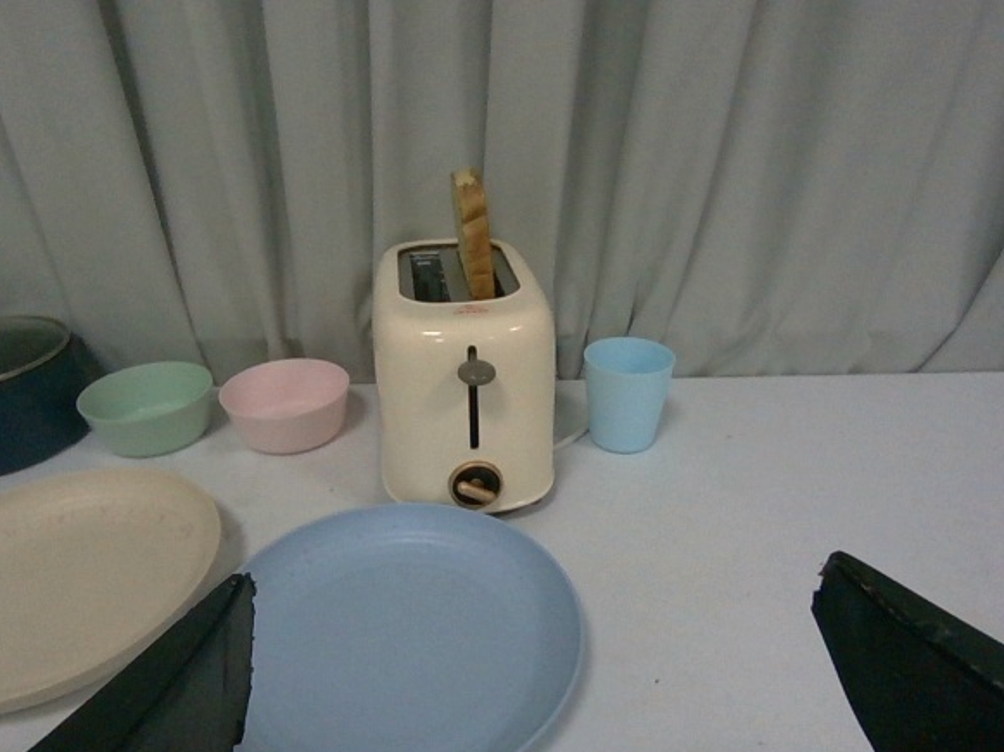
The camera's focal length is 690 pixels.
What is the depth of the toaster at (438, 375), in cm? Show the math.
Actual size ≈ 12.7 cm
Opposite edges: (375, 375), (553, 375)
Size in pixels = 553 − 375 = 178 px
Distance from the camera = focal length × actual size ÷ size in pixels = 690 × 12.7 ÷ 178 = 49.2 cm
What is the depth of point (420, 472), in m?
0.505
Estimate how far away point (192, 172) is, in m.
0.601
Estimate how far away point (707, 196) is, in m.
0.604
